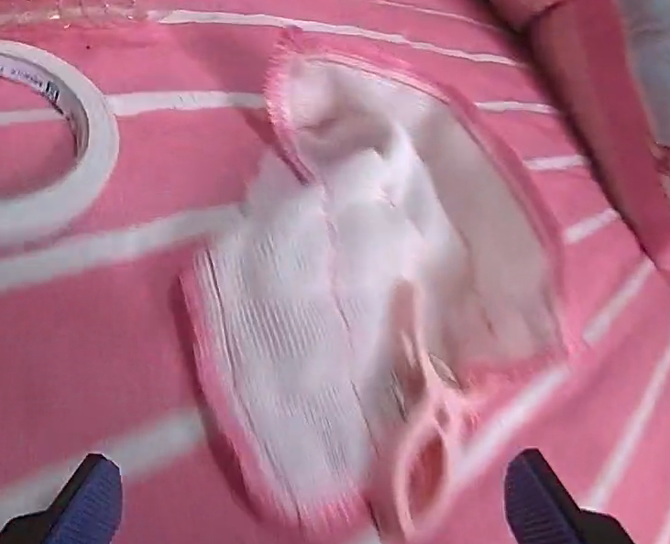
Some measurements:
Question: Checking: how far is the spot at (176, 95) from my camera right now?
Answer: 23.4 cm

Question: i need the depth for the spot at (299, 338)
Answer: 18.9 cm

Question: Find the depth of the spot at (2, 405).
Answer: 12.8 cm

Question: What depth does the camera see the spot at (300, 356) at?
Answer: 18.8 cm

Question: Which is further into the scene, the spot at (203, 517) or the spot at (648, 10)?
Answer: The spot at (648, 10)

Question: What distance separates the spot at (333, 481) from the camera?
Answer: 17.6 cm

